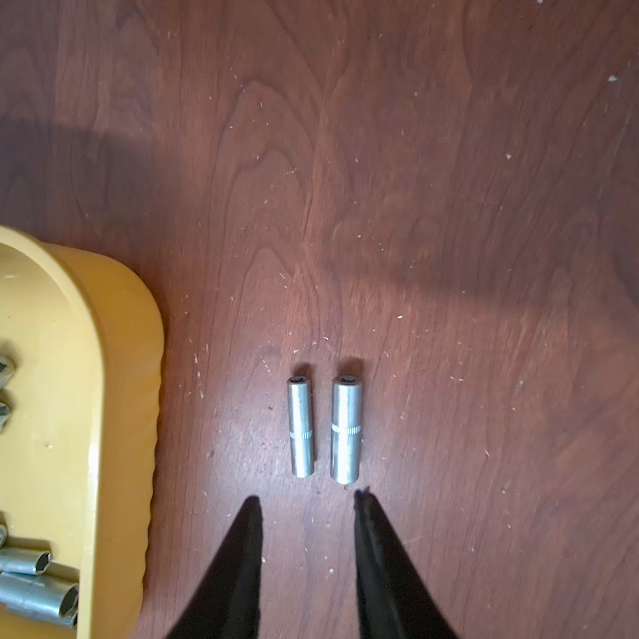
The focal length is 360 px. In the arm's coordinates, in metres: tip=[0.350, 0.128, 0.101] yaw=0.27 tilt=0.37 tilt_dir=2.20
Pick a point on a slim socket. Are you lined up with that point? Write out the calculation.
Slim socket: at (300, 411)
Where the gripper would land: (341, 409)
Error right in the image ≈ -0.021 m
Error up in the image ≈ -0.004 m
Image right, in the arm's axes = (cos(yaw), sin(yaw)) = (cos(0.27), sin(0.27)) = (0.964, 0.267)
Image up, in the arm's axes = (-sin(yaw), cos(yaw)) = (-0.267, 0.964)
Move = error right × image right + error up × image up = -0.021 × (0.964, 0.267) + (-0.004) × (-0.267, 0.964) = (-0.019, -0.009) m
Goal = tip + move = (0.350, 0.128) + (-0.019, -0.009) = (0.331, 0.119) m
Length of the move = √((-0.019)² + (-0.009)²) = 0.021 m
Lined up (within 0.02 m)? 0.021 ≥ 0.02, so no
